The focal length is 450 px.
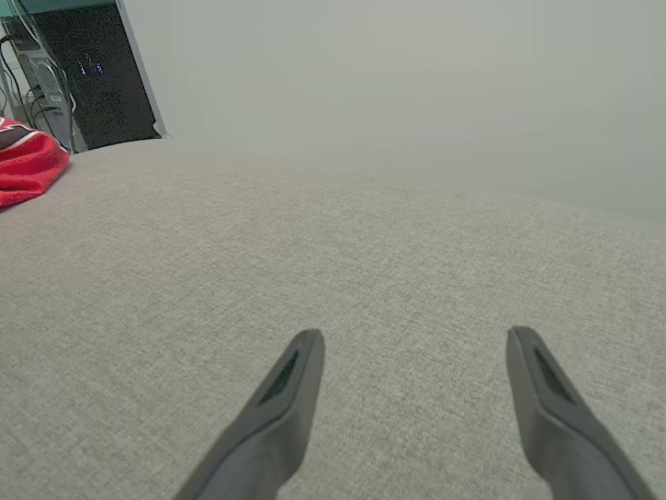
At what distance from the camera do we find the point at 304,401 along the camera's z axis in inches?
3.42

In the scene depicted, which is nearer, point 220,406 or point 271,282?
point 220,406

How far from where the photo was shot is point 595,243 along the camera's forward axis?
0.795 feet

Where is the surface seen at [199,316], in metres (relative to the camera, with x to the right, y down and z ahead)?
(-0.060, 0.031, 0.216)

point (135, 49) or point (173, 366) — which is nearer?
point (173, 366)

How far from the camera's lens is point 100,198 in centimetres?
37.9

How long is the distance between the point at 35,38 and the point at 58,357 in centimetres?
151.8

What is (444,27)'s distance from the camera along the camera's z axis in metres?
0.582

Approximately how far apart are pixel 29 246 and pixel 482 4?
0.516m

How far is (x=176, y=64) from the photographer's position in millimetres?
937

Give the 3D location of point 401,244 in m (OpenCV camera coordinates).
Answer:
(0.039, -0.004, 0.255)

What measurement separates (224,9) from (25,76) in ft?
3.811

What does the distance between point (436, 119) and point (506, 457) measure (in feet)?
1.898

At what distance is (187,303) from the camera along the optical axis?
0.743ft

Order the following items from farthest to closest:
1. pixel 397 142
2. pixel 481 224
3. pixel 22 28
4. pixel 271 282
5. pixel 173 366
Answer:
pixel 22 28, pixel 397 142, pixel 481 224, pixel 271 282, pixel 173 366

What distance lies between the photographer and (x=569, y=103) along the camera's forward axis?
1.709ft

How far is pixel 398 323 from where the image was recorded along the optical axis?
19.1 cm

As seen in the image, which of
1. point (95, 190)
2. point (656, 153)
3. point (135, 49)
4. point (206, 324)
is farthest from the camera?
point (135, 49)

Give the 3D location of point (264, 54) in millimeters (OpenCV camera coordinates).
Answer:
(-106, -311, 791)

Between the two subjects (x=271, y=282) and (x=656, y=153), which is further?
(x=656, y=153)

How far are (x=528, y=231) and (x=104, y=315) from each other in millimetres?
230

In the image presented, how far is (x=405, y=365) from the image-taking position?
0.551 feet

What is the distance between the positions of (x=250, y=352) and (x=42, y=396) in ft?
0.260
